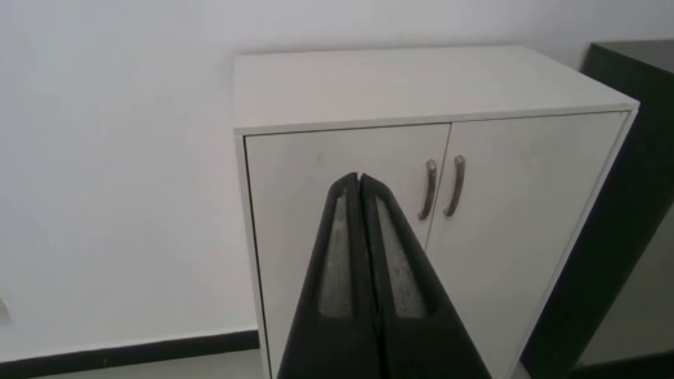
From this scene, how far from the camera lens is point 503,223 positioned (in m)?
0.58

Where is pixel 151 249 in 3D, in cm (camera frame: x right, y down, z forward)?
(-36.2, 11.7, 80.9)

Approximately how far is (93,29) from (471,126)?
52.7cm

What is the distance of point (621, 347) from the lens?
86.6 centimetres

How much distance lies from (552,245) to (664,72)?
29.8 cm

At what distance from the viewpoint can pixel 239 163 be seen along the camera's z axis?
0.43m

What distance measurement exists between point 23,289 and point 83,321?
0.446 feet

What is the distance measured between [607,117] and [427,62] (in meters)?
0.24

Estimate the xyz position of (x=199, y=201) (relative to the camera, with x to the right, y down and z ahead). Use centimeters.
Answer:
(-25.4, 2.3, 77.2)

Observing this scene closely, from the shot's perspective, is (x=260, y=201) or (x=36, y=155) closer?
(x=260, y=201)

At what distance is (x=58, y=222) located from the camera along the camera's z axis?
738mm

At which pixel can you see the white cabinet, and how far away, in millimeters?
[431,92], 514 millimeters

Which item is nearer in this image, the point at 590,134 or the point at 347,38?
the point at 590,134

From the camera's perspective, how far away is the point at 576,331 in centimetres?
82.9

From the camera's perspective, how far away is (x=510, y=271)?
2.114 ft

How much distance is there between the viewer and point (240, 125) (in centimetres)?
41.7

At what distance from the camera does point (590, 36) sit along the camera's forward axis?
754mm

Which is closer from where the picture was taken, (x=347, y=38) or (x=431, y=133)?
(x=431, y=133)
